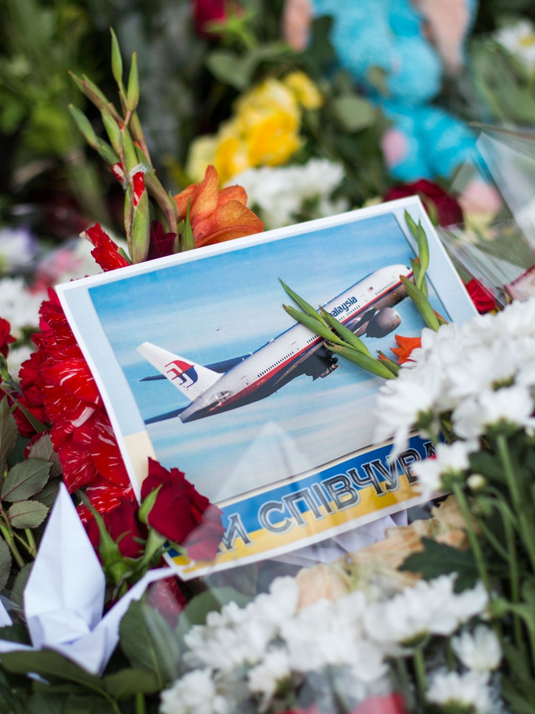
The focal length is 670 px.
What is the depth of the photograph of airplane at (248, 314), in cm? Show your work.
Edge pixels: (103, 401), (471, 302)
Physical size ≈ 30.4 cm
Apparent size = √((471 − 103)² + (401 − 302)²) = 381 px
Distance = focal length × physical size ÷ apparent size = 670 × 30.4 ÷ 381 = 53.5 cm
